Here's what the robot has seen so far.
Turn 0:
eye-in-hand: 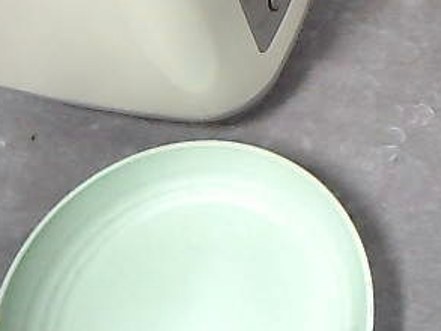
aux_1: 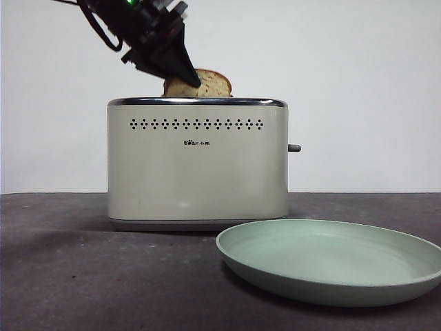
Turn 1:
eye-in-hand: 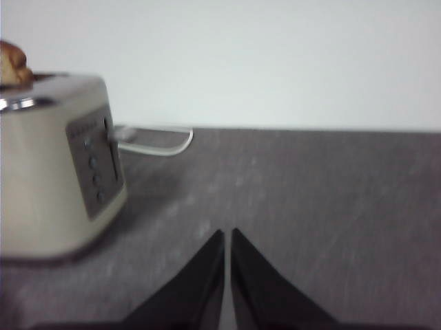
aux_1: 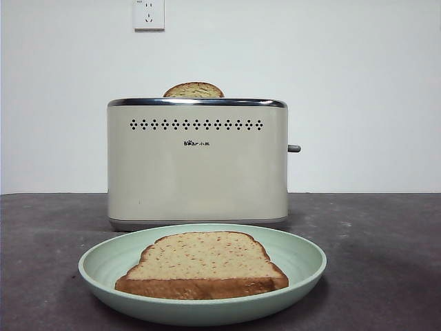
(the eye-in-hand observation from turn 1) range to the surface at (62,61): 73.2 cm
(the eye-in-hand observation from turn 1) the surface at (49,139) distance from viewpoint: 27.2 cm
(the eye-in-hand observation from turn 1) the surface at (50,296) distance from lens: 29.2 cm
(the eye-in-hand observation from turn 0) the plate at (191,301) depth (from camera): 36.1 cm
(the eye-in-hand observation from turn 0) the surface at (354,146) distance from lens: 38.2 cm
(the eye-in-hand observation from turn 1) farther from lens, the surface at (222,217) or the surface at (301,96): the surface at (301,96)
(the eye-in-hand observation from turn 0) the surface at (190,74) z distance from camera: 36.0 cm
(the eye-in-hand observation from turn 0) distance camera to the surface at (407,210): 35.2 cm
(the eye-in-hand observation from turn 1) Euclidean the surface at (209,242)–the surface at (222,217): 29.9 cm
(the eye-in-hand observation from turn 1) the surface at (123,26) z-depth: 67.7 cm
